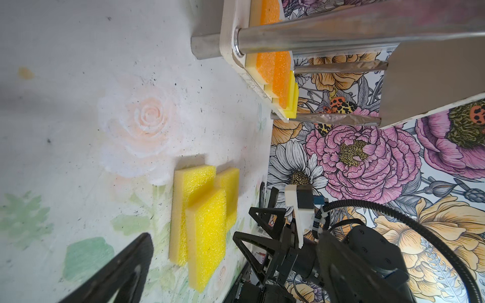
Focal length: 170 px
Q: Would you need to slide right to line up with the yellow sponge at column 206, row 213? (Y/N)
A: N
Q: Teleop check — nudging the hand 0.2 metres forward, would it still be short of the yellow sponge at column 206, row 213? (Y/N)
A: N
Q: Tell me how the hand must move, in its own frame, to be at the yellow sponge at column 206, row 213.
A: 0.040 metres to the left, then 0.080 metres down, then 0.094 metres forward
